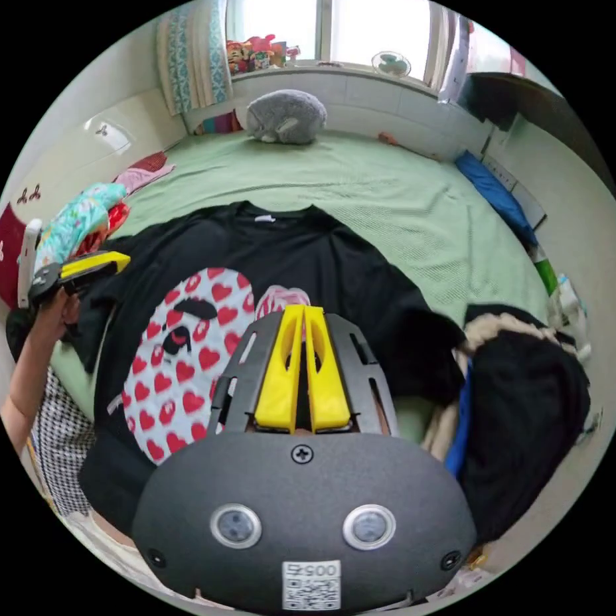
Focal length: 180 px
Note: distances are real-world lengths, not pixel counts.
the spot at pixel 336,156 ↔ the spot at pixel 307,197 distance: 35.9 centimeters
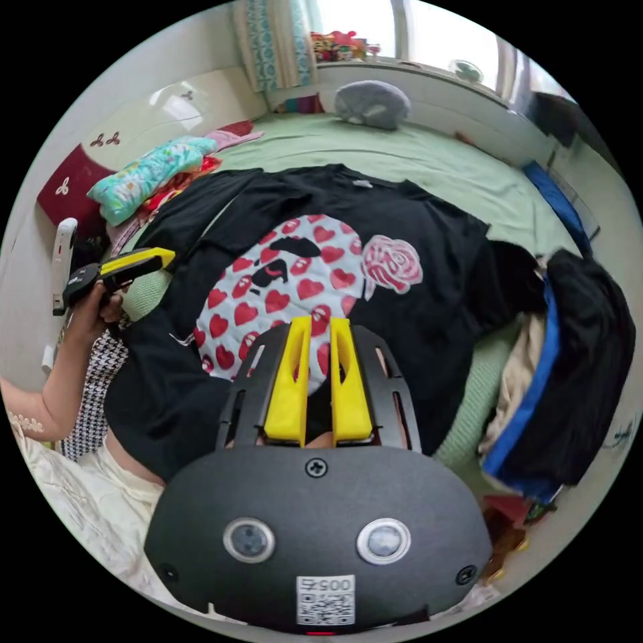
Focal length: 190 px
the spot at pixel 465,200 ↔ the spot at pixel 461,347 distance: 34.8 centimeters
